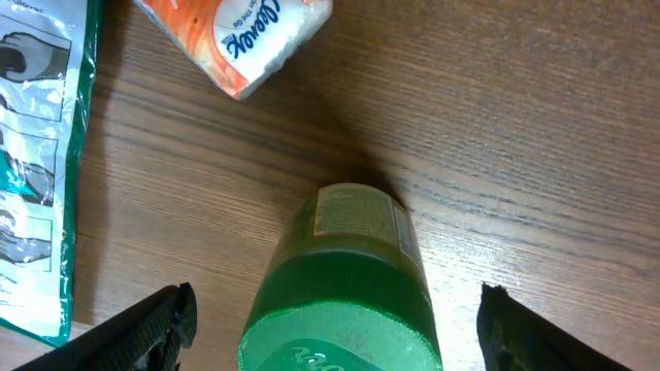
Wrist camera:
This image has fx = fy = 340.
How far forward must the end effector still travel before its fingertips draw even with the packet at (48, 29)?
3.2 inches

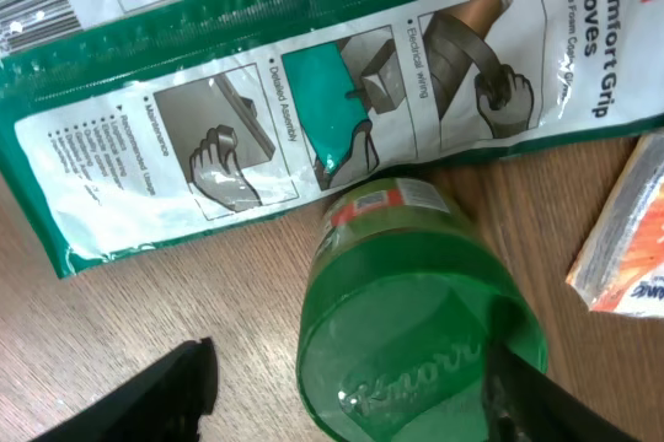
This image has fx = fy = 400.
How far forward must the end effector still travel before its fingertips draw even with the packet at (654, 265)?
2.4 inches

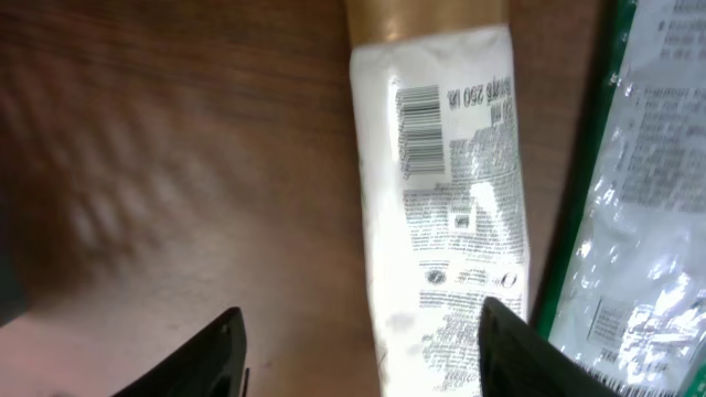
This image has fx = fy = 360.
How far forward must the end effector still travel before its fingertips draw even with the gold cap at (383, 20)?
1.8 inches

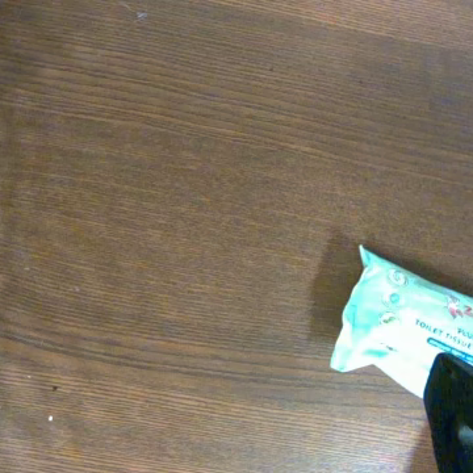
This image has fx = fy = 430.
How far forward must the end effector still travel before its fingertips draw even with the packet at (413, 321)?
5.7 inches

